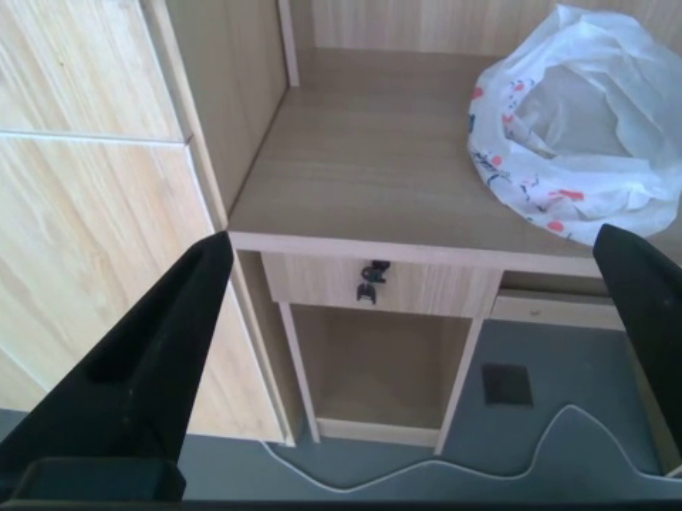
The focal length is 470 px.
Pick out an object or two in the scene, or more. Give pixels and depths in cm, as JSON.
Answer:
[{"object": "bag", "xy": [596, 114], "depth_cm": 62.6}]

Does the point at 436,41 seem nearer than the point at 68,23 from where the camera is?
No

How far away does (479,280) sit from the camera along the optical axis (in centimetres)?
54.6

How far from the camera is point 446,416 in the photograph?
84.1 centimetres

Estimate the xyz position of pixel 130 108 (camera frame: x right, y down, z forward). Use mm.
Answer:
(-185, -129, 424)

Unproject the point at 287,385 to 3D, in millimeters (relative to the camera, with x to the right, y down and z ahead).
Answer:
(-95, 239, 854)

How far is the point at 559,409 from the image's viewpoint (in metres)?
1.030

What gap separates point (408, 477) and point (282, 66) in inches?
32.38

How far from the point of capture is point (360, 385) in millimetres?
979

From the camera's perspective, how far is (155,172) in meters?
0.474

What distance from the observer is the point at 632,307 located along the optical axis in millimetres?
107

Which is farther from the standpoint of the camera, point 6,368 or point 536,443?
point 536,443

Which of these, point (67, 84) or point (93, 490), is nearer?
point (93, 490)

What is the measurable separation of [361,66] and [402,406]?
2.145 ft

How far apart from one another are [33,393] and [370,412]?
2.151 feet

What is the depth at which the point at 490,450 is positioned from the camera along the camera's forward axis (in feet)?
3.232

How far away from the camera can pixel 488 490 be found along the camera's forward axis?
3.082 ft

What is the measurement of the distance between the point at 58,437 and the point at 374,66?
0.757 metres
